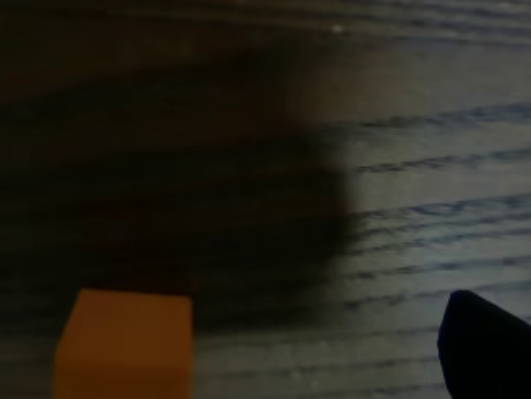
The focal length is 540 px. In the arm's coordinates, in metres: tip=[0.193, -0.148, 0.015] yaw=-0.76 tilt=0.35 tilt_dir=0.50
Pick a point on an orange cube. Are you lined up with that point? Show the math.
Orange cube: at (126, 345)
Where the gripper would land: (197, 268)
Error right in the image ≈ -0.015 m
Error up in the image ≈ -0.007 m
Image right, in the arm's axes = (cos(yaw), sin(yaw)) = (cos(-0.76), sin(-0.76)) = (0.725, -0.689)
Image up, in the arm's axes = (-sin(yaw), cos(yaw)) = (0.689, 0.725)
Move = error right × image right + error up × image up = -0.015 × (0.725, -0.689) + (-0.007) × (0.689, 0.725) = (-0.016, 0.005) m
Target = tip + move = (0.193, -0.148) + (-0.016, 0.005) = (0.177, -0.143) m
Length of the move = √((-0.016)² + 0.005²) = 0.017 m
Lined up (within 0.02 m)? 0.017 < 0.02, so yes
